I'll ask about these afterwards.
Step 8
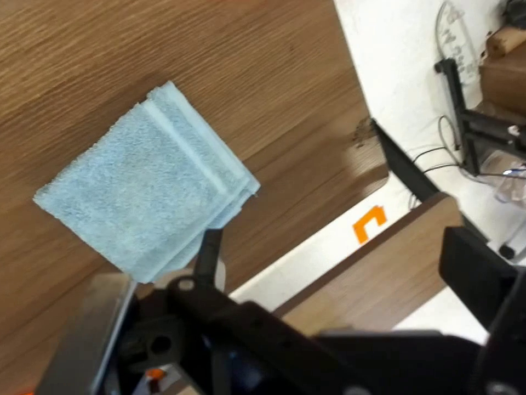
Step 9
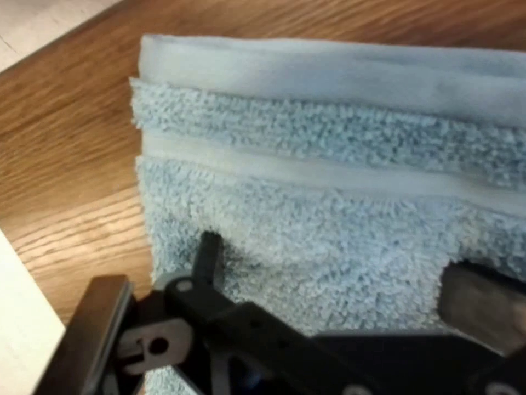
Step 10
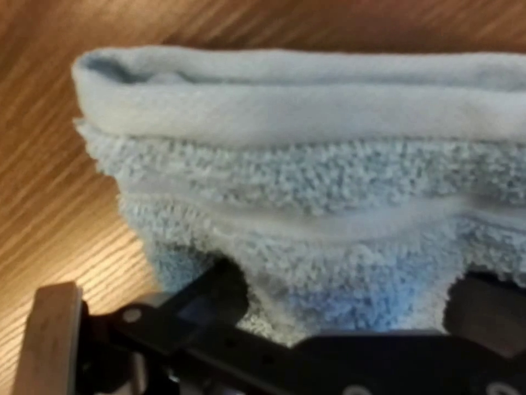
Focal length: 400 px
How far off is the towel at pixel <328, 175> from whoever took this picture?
112 millimetres
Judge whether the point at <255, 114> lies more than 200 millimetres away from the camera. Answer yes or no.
no
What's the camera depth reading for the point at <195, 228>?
130 millimetres
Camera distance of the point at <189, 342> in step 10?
88 millimetres
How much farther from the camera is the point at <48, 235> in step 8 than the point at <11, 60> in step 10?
306 millimetres
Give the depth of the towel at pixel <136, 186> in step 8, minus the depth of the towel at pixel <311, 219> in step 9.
299 millimetres
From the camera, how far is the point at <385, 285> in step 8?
448 millimetres
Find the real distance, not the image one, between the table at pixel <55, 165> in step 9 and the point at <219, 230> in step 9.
82 millimetres
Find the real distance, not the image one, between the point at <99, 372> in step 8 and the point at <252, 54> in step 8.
394 millimetres
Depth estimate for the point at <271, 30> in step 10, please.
105 millimetres
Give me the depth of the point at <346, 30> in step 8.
1162 millimetres
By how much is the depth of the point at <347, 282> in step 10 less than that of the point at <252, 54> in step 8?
302 millimetres
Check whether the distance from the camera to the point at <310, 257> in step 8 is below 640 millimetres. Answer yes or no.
no
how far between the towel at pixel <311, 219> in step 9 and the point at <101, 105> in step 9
91 millimetres
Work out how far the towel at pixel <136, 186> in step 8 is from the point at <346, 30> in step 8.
949 millimetres
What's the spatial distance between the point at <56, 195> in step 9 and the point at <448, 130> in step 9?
159 millimetres
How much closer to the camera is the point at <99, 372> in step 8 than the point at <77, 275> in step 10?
81 millimetres
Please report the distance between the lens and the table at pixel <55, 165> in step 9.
172 millimetres
